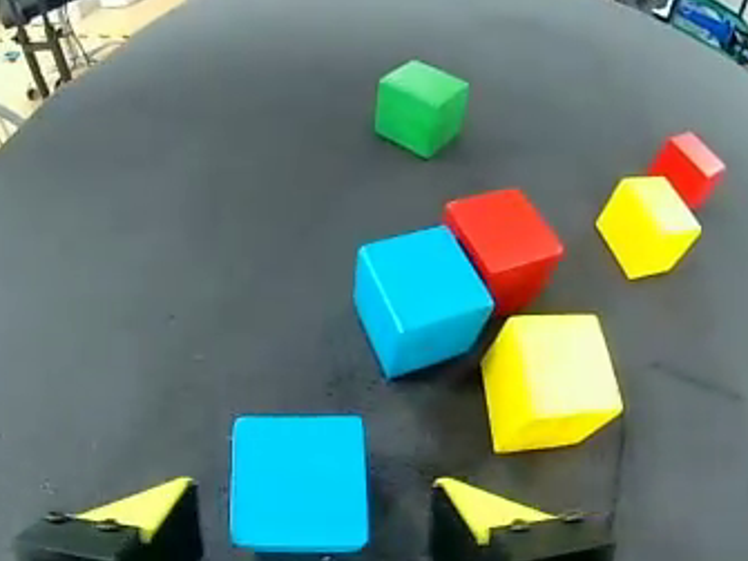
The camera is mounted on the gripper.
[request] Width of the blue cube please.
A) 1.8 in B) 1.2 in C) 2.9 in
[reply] B)
